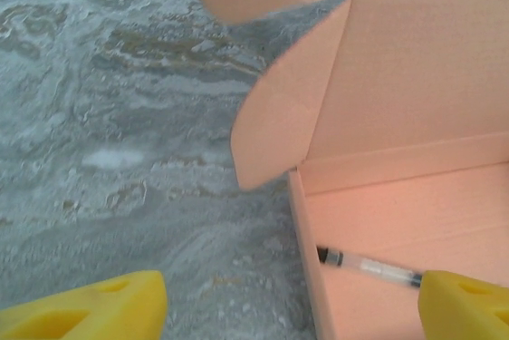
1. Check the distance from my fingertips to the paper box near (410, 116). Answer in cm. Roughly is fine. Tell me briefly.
Roughly 9 centimetres.
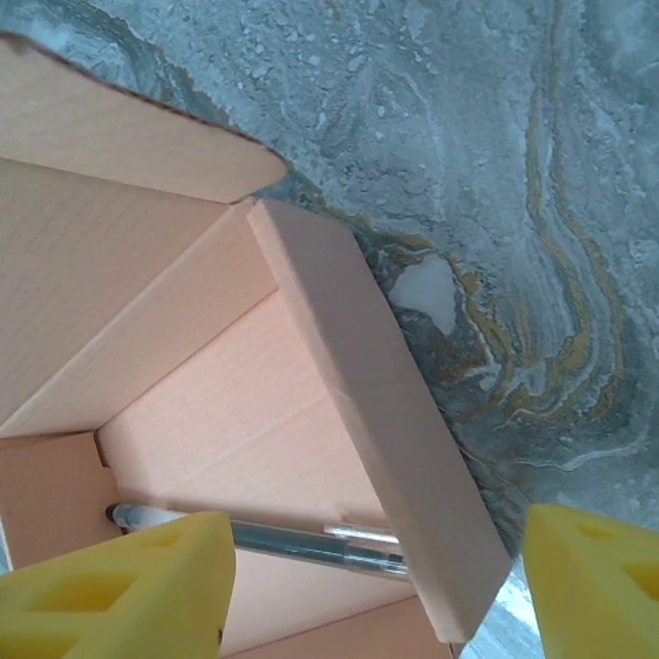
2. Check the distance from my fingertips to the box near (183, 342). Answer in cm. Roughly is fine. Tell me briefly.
Roughly 10 centimetres.
